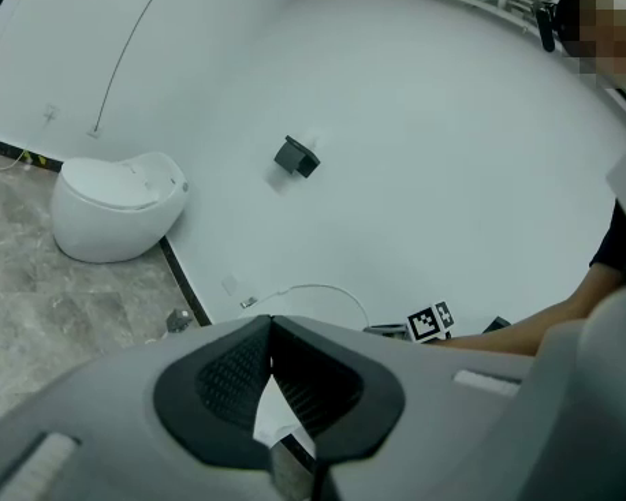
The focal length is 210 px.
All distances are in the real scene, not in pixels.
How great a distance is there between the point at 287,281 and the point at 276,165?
592mm

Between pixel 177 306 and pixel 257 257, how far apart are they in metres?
0.59

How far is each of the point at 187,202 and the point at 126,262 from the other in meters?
0.56

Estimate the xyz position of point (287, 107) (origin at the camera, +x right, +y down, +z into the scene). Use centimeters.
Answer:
(-11.6, -80.9, 99.0)

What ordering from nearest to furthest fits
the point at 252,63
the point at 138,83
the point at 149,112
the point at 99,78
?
the point at 99,78 < the point at 138,83 < the point at 149,112 < the point at 252,63

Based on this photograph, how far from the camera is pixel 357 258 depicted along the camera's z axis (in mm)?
869

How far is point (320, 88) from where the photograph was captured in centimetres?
93.3

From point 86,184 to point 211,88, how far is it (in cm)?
122.6

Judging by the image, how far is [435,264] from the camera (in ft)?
2.56

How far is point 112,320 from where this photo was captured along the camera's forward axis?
66.1cm

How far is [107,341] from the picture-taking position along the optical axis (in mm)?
583

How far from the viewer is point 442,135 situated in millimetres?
767

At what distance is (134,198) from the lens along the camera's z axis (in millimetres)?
705

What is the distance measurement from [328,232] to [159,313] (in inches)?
38.39

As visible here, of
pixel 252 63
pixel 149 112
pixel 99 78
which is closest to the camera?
pixel 99 78

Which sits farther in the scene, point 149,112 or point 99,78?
point 149,112

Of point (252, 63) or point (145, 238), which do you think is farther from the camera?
point (252, 63)

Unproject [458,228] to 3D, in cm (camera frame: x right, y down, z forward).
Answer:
(57.4, -6.7, 75.7)

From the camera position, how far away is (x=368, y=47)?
844mm

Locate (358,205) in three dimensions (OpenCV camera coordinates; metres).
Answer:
(0.199, -0.189, 0.876)

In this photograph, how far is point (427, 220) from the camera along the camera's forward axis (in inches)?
31.27

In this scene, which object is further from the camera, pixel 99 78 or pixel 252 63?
pixel 252 63

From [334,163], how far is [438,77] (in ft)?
2.30
